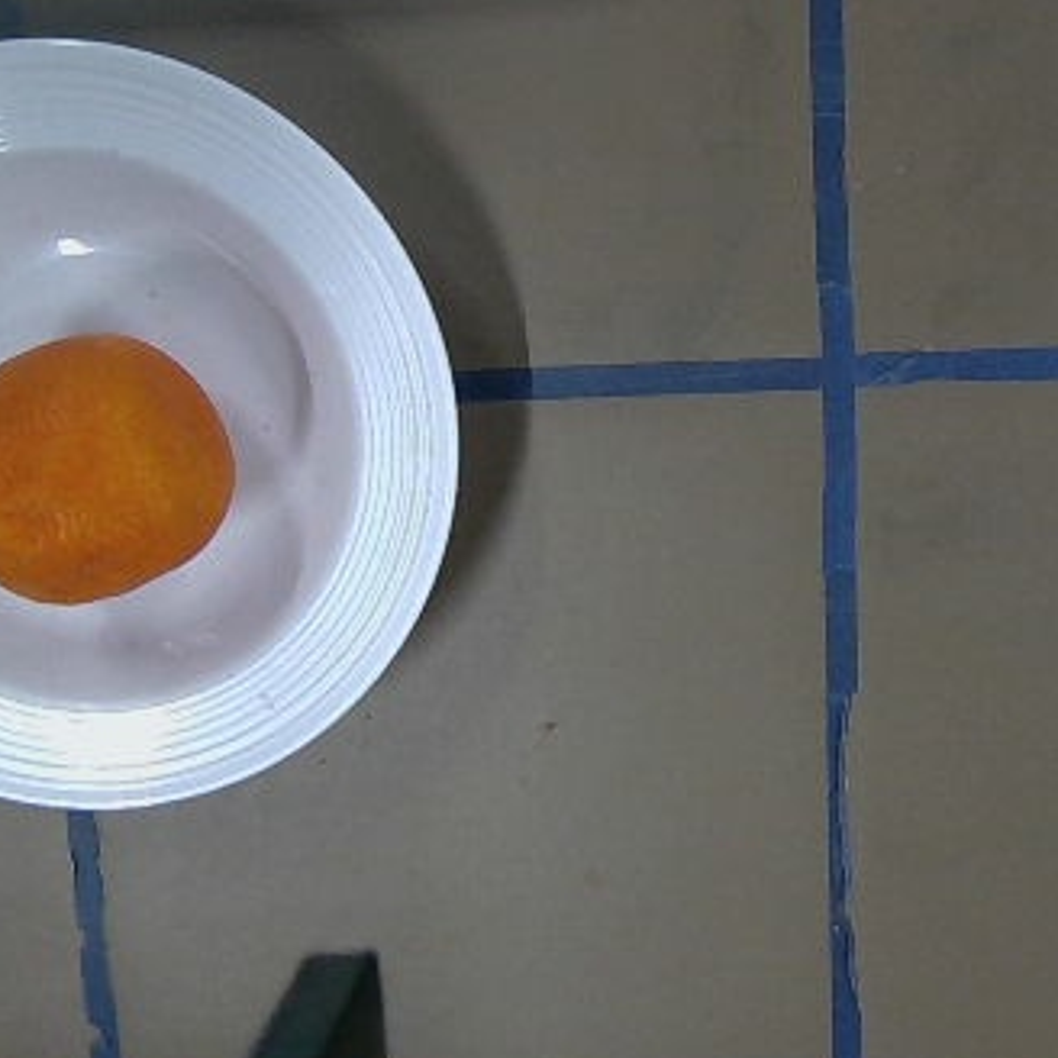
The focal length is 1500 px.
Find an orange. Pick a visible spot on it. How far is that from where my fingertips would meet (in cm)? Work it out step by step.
Where the fingertips would meet: at (829, 975), depth ≈ 16.0 cm
Orange: at (85, 453), depth ≈ 39.2 cm
Ahead = object depth - fingertip depth = 39.2 - 16.0 = 23.2 cm
Right of the fingertips ≈ -17.7 cm
Down from the fingertips ≈ -5.3 cm
Distance = √(ahead² + right² + down²) = √(23.2² + (-17.7)² + (-5.3)²) = 29.7 cm
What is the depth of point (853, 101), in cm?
44.4
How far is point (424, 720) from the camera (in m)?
0.475
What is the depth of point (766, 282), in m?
0.452
